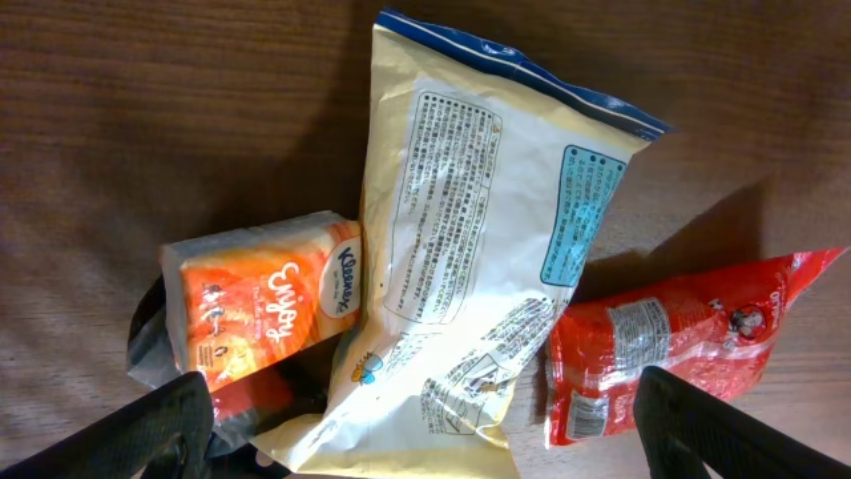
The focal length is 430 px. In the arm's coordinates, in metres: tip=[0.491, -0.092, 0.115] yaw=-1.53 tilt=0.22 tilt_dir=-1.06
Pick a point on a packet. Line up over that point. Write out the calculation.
Packet: at (693, 325)
Where the gripper would land: (384, 255)
Error right in the picture ~ 0.161 m
Error up in the picture ~ -0.053 m
Picture right, in the arm's axes = (cos(yaw), sin(yaw)) = (cos(-1.53), sin(-1.53)) = (0.041, -0.999)
Picture up, in the arm's axes = (-sin(yaw), cos(yaw)) = (0.999, 0.041)
Move = error right * picture right + error up * picture up = 0.161 * (0.041, -0.999) + (-0.053) * (0.999, 0.041) = (-0.046, -0.163) m
New position = tip + move = (0.491, -0.092) + (-0.046, -0.163) = (0.445, -0.255) m
Distance to move = sqrt((-0.046)**2 + (-0.163)**2) = 0.169 m
Lined up before moving (within 0.02 m)? 0.169 >= 0.02, so no
